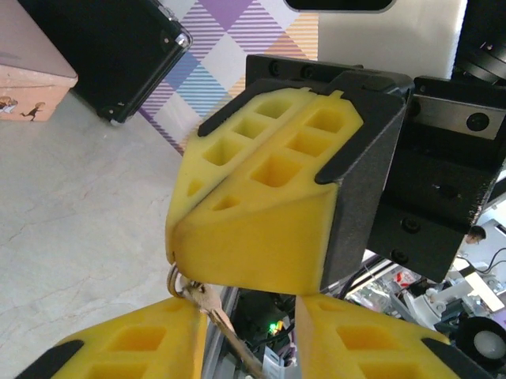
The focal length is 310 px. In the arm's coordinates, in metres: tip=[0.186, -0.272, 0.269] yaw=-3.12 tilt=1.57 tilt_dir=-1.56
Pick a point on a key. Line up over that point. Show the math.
Key: pixel (207, 304)
Going straight down, the gripper lands at: (251, 307)
Error right in the image ≈ -0.013 m
Error up in the image ≈ -0.004 m
Image right, in the arm's axes = (cos(yaw), sin(yaw)) = (cos(-3.12), sin(-3.12)) = (-1.000, -0.022)
Image up, in the arm's axes = (-sin(yaw), cos(yaw)) = (0.022, -1.000)
Move = error right × image right + error up × image up = -0.013 × (-1.000, -0.022) + (-0.004) × (0.022, -1.000) = (0.013, 0.004) m
Goal = tip + move = (0.186, -0.272) + (0.013, 0.004) = (0.199, -0.268) m
Length of the move = √(0.013² + 0.004²) = 0.014 m
Lined up before the move (within 0.02 m)? 0.014 < 0.02, so yes
